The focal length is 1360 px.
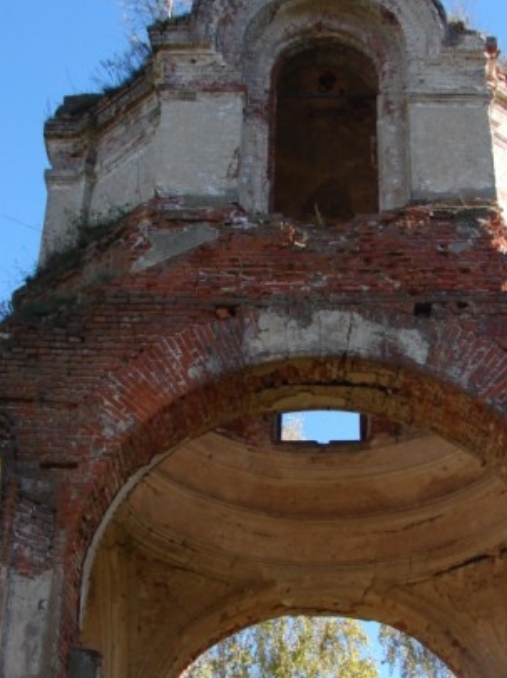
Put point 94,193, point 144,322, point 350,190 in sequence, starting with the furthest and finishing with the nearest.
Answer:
point 350,190
point 94,193
point 144,322

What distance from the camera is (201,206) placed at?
10.7 m

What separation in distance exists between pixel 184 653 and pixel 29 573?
5.17 m

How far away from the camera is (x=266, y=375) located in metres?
9.77

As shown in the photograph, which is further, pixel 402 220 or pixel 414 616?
pixel 414 616

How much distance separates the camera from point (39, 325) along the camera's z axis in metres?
9.73

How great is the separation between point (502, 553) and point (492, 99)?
4.51m

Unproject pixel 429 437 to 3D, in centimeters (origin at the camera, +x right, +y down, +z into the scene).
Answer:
(170, 95, 1308)

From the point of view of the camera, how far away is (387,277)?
395 inches

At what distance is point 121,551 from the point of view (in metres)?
13.3

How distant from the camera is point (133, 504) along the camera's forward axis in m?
13.1

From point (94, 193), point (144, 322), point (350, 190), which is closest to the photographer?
point (144, 322)

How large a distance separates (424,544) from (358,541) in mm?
654

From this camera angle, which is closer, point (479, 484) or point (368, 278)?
point (368, 278)

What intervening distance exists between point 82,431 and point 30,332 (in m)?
0.92

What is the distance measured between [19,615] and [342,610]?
5.97 m

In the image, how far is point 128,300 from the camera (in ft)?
32.5

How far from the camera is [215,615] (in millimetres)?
13545

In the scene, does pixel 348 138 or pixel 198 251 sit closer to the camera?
pixel 198 251

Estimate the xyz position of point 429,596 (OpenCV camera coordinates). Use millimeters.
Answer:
(1768, 2592, 13554)

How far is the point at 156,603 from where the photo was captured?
1346 cm

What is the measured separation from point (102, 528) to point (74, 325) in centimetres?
145

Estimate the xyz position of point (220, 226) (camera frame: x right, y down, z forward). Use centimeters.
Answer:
(-25, -86, 1050)
